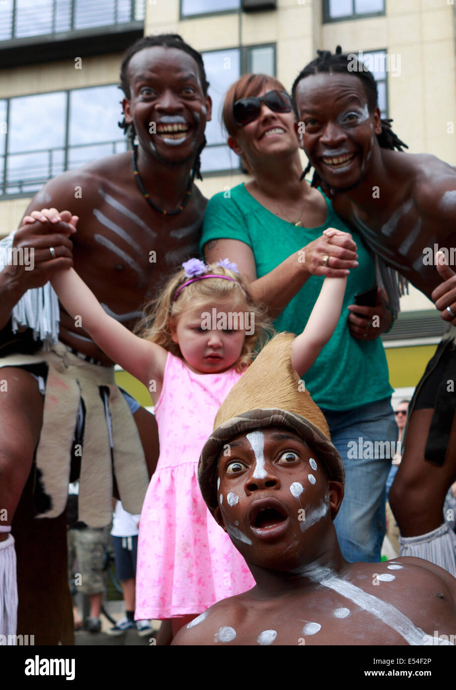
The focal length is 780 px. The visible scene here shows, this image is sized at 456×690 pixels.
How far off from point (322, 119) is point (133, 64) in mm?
860

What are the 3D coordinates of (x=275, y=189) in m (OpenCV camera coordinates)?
(0.21, -0.68, 3.43)

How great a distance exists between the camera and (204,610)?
8.12ft

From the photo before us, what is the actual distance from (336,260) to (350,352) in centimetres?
72

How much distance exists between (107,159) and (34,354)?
901mm

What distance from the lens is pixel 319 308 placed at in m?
2.58

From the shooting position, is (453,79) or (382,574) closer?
(382,574)

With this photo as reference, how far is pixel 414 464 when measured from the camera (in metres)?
3.06

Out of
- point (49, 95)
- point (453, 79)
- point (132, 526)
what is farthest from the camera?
point (49, 95)

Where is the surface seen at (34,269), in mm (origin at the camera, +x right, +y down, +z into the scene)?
(-673, -263, 2721)

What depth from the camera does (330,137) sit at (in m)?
2.96

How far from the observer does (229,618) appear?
1907 mm

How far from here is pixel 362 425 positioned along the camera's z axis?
309 cm

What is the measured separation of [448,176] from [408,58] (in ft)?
27.7

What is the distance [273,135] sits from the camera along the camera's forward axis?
334 cm

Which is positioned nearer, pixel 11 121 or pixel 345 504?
pixel 345 504

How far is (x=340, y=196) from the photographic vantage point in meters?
3.33

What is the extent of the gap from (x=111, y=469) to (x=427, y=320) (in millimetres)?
6415

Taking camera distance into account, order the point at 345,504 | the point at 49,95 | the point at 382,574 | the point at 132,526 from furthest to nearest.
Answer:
1. the point at 49,95
2. the point at 132,526
3. the point at 345,504
4. the point at 382,574

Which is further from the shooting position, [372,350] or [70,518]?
[70,518]

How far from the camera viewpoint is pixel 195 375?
281 centimetres

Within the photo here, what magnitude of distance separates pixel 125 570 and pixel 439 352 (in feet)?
12.2

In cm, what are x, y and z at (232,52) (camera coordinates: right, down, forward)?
(7, -439, 1174)
